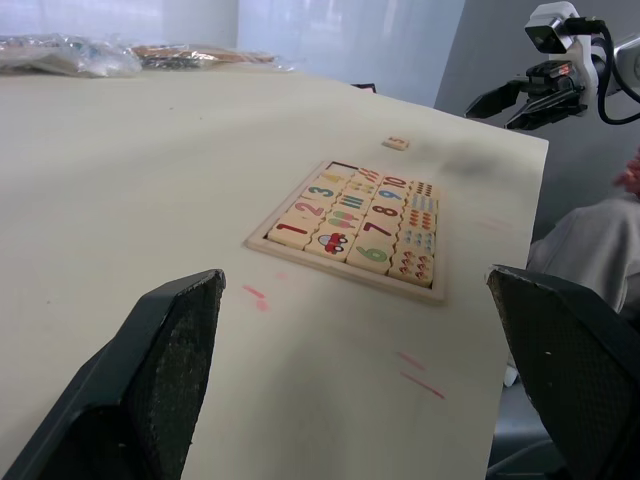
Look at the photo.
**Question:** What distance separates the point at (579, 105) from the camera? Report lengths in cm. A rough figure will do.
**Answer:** About 44 cm.

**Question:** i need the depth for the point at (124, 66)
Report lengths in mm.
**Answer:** About 613 mm.

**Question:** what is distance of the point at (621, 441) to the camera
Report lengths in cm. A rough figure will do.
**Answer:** About 6 cm.

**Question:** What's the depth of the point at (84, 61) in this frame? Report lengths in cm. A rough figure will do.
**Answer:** About 58 cm.

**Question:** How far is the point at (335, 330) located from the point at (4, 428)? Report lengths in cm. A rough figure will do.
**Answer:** About 14 cm.

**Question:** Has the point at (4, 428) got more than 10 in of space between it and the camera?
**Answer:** No.

